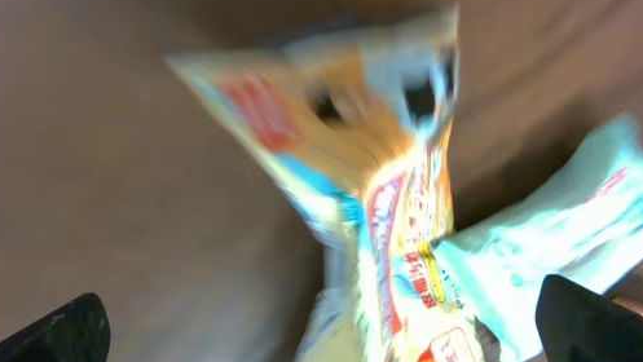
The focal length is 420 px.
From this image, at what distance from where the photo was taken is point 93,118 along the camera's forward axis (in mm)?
194

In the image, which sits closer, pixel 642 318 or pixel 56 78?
pixel 642 318

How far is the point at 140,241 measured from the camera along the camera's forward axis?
20.2 cm

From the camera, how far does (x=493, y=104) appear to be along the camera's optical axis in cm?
22.0

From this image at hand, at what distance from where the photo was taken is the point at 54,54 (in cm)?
18.9

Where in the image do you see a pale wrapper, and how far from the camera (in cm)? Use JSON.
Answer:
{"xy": [575, 237], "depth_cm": 19.9}

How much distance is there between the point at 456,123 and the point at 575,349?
0.503ft

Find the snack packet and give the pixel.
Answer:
(381, 199)

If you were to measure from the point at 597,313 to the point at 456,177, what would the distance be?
149 millimetres

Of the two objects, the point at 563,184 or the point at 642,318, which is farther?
the point at 563,184

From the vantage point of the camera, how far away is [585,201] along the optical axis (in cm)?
19.5

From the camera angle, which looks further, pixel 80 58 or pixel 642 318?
pixel 80 58

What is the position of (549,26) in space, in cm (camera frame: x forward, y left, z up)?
(22.0, -12.0, 8.2)

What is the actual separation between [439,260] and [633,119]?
13.9 cm

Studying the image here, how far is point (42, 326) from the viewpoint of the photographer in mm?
74

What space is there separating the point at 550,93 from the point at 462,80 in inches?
1.96

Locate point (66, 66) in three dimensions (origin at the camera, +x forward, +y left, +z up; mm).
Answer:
(190, 119, 53)

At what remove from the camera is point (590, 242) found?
0.667 feet

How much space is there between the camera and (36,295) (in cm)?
19.8
